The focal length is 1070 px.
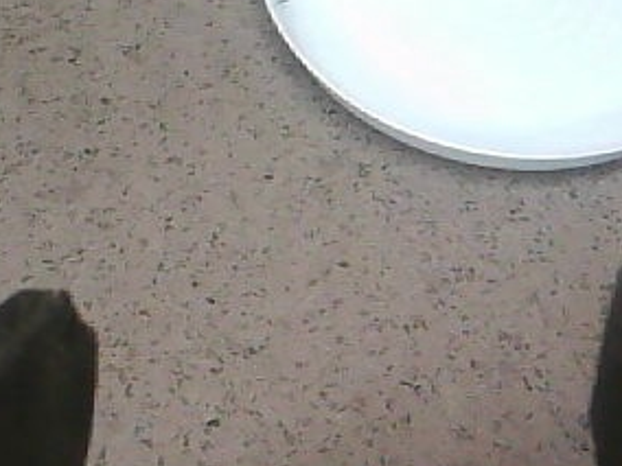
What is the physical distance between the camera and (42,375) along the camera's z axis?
106mm

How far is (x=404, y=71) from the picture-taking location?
36.1cm

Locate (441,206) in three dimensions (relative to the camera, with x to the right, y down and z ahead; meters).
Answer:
(0.041, -0.008, 0.338)

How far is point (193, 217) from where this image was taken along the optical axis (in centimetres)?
33.8

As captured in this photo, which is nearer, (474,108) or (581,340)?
(581,340)

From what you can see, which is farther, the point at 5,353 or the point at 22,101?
the point at 22,101

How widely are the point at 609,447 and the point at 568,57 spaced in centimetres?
26.7

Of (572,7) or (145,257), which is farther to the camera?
(572,7)

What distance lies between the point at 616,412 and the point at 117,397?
0.706 feet

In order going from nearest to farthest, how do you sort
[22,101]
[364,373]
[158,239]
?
1. [364,373]
2. [158,239]
3. [22,101]

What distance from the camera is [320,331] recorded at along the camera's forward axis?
31.8 centimetres

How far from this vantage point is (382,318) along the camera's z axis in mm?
319

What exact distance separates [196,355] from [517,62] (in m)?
0.15

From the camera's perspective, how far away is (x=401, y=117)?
0.35 metres

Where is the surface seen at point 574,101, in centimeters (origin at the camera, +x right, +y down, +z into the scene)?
(8.8, -4.4, 35.4)

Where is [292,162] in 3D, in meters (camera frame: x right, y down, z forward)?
(-0.006, -0.023, 0.348)

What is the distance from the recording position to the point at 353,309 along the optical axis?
32.1cm

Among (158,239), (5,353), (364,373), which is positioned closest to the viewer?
(5,353)

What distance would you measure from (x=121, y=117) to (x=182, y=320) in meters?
0.08

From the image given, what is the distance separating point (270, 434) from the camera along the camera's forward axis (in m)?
0.30

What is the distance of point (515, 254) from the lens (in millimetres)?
329

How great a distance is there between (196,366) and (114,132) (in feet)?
0.29
